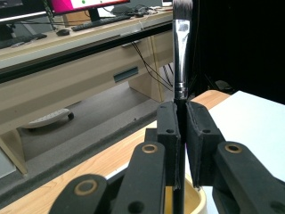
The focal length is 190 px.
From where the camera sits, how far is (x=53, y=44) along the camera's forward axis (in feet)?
3.89

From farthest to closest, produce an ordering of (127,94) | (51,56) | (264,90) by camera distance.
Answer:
(127,94)
(264,90)
(51,56)

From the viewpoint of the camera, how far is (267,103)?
454 mm

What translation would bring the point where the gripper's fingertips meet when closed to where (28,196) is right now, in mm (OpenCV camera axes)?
(-244, 169, 289)

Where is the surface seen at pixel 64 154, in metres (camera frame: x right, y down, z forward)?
(-0.569, 0.351, 1.480)

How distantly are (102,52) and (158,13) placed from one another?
0.52 m

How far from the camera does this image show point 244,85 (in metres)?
1.33

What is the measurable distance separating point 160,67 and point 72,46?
0.73 m

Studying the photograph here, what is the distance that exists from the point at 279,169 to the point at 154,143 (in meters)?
0.33

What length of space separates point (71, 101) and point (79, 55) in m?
0.50

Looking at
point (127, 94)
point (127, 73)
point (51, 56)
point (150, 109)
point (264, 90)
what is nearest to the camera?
point (51, 56)

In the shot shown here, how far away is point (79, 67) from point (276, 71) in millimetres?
1234

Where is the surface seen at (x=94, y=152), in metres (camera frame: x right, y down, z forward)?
(-0.340, 0.325, 1.435)

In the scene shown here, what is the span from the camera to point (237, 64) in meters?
1.31

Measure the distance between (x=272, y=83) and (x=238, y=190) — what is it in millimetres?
1335

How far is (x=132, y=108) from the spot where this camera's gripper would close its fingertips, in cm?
173.5

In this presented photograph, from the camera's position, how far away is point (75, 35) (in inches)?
49.22

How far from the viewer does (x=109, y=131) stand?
1.60m

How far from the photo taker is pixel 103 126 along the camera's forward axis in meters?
1.69

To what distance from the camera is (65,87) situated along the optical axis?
1.33m

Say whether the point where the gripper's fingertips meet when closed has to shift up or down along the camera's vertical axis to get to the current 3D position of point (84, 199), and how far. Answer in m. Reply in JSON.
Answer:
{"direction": "down", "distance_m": 0.017}

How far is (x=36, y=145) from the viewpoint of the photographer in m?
1.65

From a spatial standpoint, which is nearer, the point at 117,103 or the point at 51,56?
the point at 51,56

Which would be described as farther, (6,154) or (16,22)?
(16,22)

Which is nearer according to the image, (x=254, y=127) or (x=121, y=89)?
(x=254, y=127)

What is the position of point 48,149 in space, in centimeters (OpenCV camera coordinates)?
(-72.6, 32.9, 157.5)

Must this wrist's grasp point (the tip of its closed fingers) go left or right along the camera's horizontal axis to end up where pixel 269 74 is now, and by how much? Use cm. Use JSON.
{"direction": "right", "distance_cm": 76.2}
